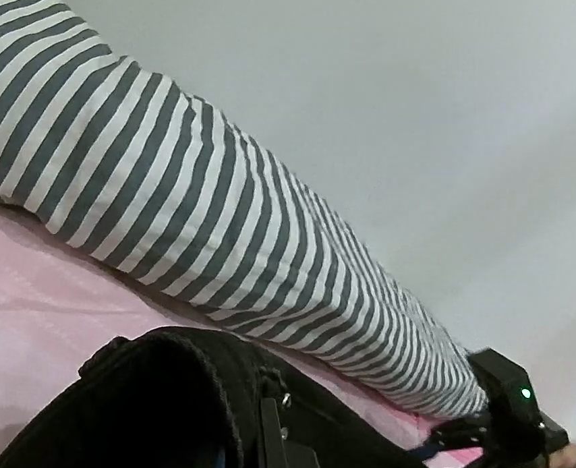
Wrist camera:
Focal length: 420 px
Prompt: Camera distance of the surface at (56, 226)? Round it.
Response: Approx. 21 cm.

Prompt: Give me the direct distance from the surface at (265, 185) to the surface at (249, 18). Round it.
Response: Approx. 17 cm.

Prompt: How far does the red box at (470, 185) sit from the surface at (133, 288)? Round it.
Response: I don't see the red box anywhere in the frame.

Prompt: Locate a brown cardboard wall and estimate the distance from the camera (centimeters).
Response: This image doesn't seem to have a brown cardboard wall in it.

